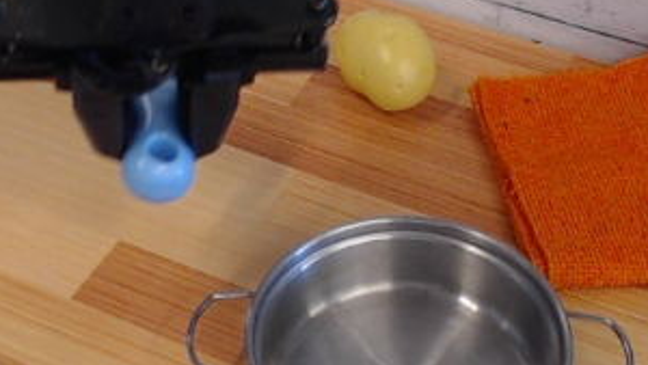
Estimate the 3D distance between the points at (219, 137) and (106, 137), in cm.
3.5
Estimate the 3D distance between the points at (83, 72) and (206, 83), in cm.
3.5
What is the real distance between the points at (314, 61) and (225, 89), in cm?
2.9
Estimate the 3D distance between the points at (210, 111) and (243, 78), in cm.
2.0
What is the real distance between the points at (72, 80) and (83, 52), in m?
0.009
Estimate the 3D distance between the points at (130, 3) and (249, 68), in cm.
4.7
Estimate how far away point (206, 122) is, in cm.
39.9
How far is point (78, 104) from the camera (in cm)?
38.1
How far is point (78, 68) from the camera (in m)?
0.371
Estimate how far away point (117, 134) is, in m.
0.401
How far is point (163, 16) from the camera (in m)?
0.350
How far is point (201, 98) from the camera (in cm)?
38.5
